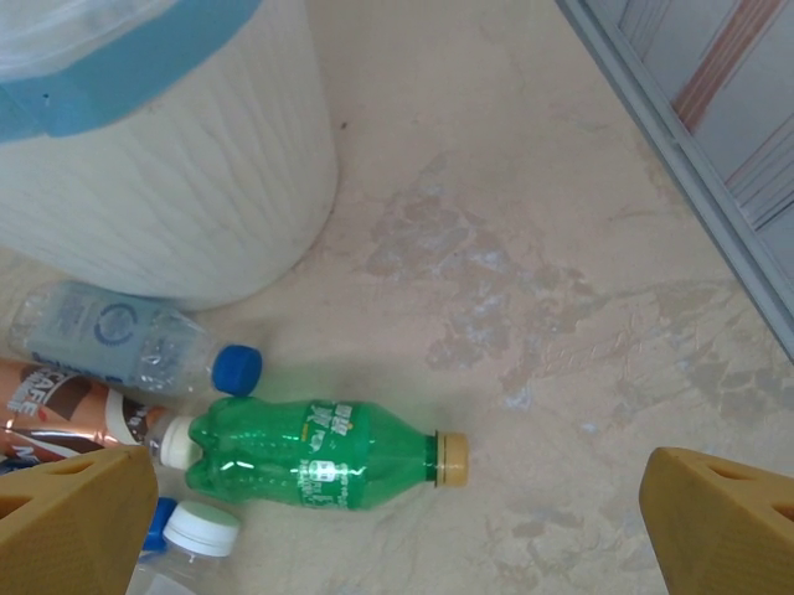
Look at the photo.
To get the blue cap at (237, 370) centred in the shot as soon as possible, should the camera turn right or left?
left
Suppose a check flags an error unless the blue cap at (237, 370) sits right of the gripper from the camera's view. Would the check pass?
no
